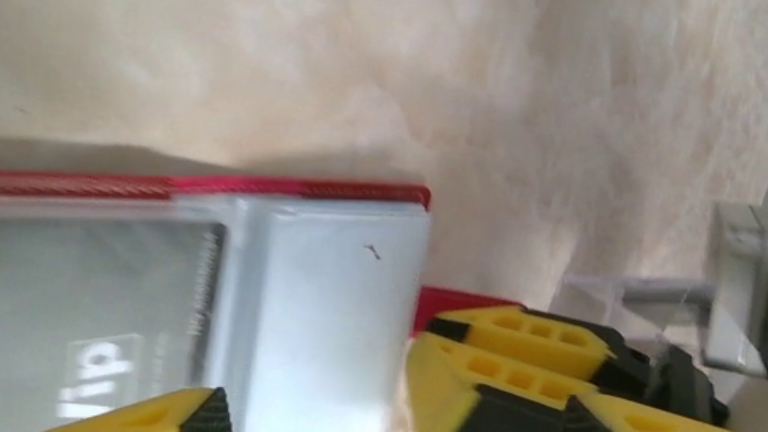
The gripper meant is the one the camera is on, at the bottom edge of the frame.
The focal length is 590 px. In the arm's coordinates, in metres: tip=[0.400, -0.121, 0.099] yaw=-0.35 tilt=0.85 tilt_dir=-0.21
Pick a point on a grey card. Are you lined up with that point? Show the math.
Grey card: pixel (72, 305)
Spot straight below the gripper: (166, 276)
Gap right in the picture: about -0.021 m
Gap up in the picture: about 0.000 m
Picture right, in the arm's axes = (cos(yaw), sin(yaw)) = (cos(-0.35), sin(-0.35)) = (0.939, -0.343)
Picture up, in the arm's axes = (-sin(yaw), cos(yaw)) = (0.343, 0.939)
Move = gap right * picture right + gap up * picture up = -0.021 * (0.939, -0.343) + 0.000 * (0.343, 0.939) = (-0.020, 0.007) m
New position = tip + move = (0.400, -0.121) + (-0.020, 0.007) = (0.380, -0.114) m
Distance to move = sqrt((-0.020)^2 + 0.007^2) = 0.021 m
Lined up (within 0.02 m)? 0.021 >= 0.02, so no
